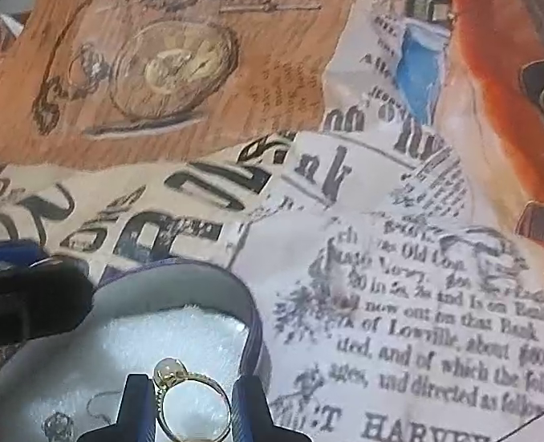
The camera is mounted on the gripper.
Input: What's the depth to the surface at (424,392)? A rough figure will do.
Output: 16 cm.
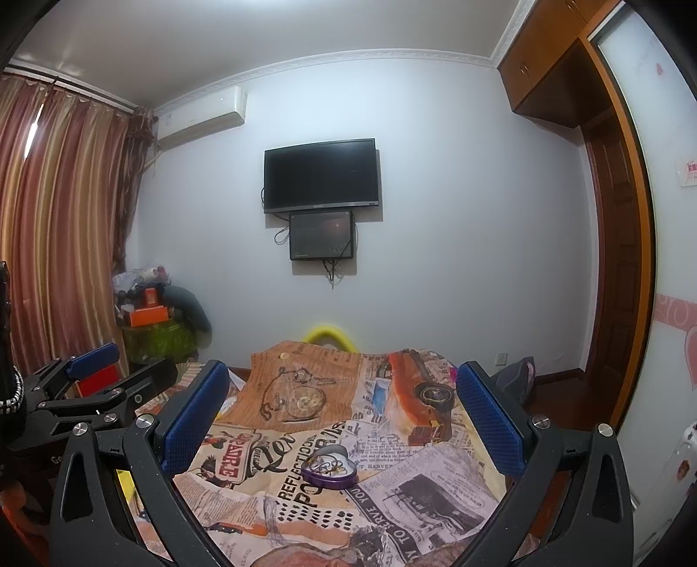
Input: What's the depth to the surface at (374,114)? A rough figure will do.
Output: 149 cm.
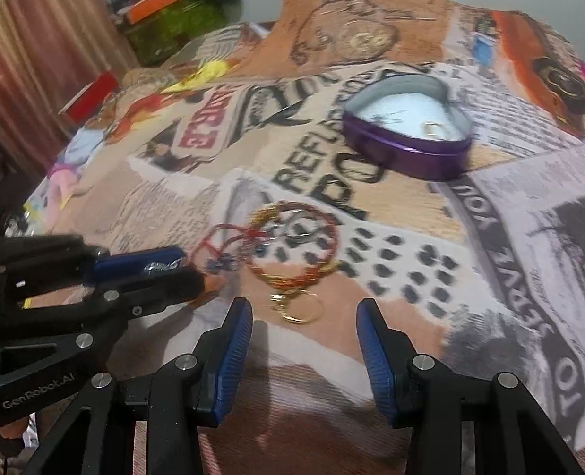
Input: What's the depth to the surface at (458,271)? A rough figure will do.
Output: 14 cm.
